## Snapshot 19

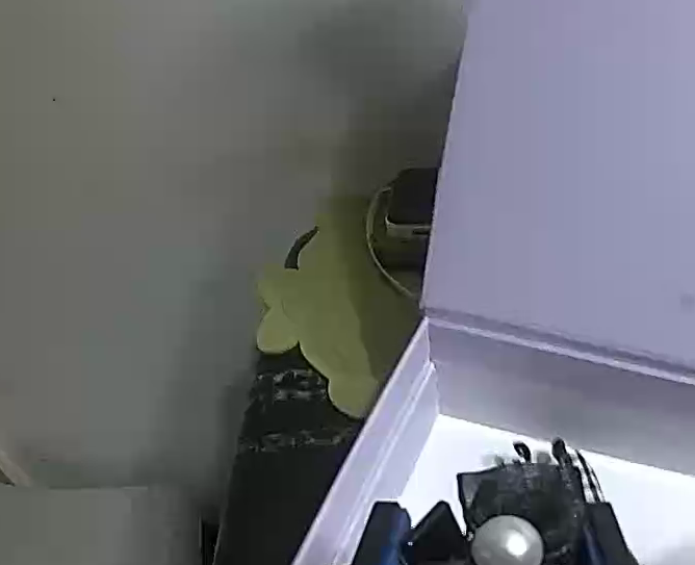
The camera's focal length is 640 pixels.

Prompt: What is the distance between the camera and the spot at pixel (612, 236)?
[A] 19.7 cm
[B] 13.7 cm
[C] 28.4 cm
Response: A

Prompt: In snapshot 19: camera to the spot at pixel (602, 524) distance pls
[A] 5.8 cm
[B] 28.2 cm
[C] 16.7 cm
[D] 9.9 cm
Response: D

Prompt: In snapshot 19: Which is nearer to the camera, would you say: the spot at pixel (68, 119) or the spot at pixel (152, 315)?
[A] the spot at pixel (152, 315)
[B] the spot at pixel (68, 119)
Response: B

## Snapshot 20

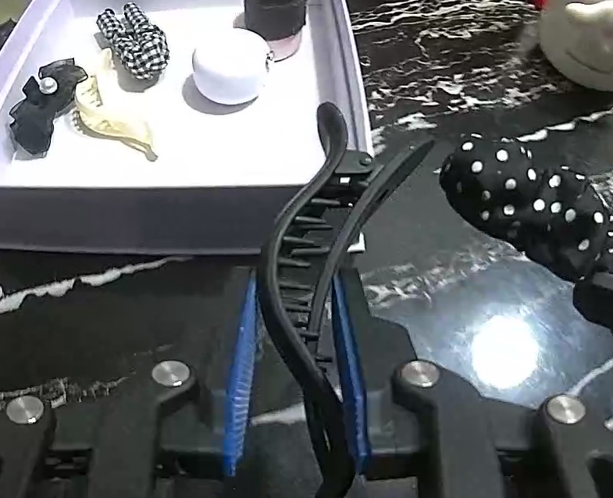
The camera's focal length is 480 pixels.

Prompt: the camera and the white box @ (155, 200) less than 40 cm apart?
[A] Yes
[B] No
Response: A

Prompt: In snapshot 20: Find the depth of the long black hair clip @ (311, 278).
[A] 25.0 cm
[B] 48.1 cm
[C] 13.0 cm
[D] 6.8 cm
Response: C

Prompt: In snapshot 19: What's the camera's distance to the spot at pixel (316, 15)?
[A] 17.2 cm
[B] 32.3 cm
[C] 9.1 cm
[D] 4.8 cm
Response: B

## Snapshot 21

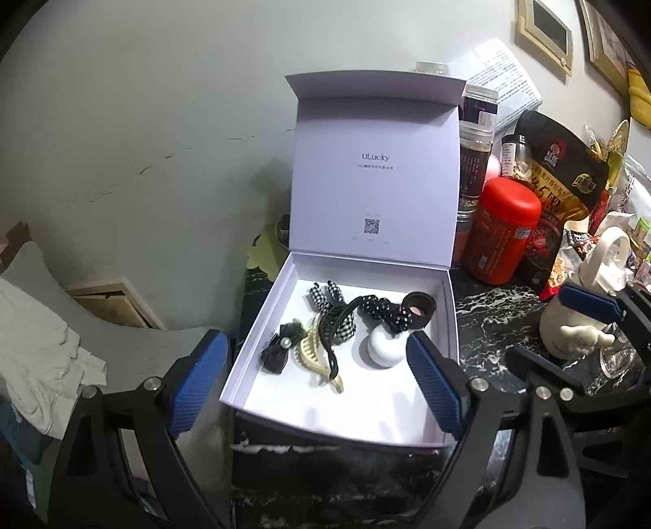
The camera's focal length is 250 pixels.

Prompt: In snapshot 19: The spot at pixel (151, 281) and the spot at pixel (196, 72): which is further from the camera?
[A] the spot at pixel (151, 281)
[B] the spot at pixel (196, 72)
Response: A

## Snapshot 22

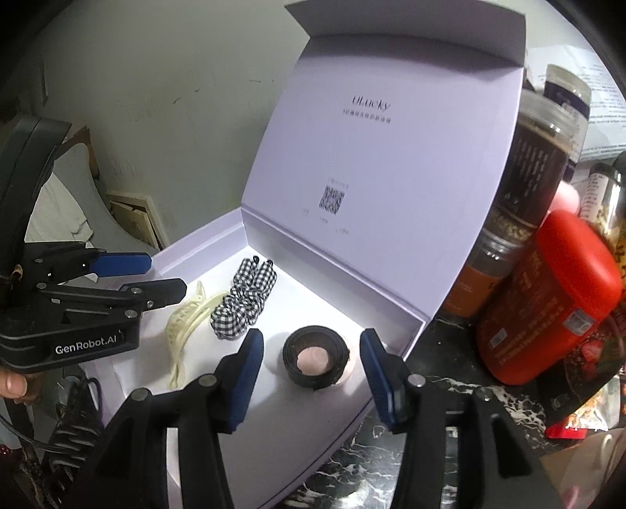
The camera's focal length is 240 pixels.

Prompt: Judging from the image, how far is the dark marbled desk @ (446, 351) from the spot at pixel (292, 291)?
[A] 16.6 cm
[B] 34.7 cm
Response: A

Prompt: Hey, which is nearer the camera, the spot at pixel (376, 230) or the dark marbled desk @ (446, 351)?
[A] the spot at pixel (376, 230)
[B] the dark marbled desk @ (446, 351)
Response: A

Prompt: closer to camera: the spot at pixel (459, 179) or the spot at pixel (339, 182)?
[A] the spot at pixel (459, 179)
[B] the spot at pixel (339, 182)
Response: A

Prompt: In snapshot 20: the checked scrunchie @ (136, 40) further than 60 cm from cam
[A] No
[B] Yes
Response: A

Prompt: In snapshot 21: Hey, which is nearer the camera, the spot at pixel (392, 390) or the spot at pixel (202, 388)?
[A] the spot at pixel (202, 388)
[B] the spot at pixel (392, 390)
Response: A

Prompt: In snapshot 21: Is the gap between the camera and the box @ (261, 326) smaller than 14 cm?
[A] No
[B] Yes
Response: A

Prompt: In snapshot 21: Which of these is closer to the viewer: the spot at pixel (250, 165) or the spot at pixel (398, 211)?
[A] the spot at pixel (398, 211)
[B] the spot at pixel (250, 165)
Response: A

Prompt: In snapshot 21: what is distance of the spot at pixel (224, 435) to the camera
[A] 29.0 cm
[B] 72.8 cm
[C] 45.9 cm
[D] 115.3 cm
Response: C

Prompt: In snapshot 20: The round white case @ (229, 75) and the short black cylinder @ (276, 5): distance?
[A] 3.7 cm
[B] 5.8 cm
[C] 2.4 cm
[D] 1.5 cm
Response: B

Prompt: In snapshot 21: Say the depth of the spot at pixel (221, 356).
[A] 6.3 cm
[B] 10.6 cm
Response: B

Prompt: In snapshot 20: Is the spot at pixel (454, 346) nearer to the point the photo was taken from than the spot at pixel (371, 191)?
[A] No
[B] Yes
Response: A

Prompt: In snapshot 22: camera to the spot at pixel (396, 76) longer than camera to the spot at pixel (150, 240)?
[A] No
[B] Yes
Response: A

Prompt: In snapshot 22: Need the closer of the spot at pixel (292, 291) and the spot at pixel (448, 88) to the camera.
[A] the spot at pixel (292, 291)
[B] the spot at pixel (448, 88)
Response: B

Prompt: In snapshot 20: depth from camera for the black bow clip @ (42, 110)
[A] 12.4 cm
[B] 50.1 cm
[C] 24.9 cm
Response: C

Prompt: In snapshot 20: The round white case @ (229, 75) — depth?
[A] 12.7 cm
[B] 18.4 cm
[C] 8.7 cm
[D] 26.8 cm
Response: D

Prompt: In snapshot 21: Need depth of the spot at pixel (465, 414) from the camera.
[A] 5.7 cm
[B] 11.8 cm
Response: A

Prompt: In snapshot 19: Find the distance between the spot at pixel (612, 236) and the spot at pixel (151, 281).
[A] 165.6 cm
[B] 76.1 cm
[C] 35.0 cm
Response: C

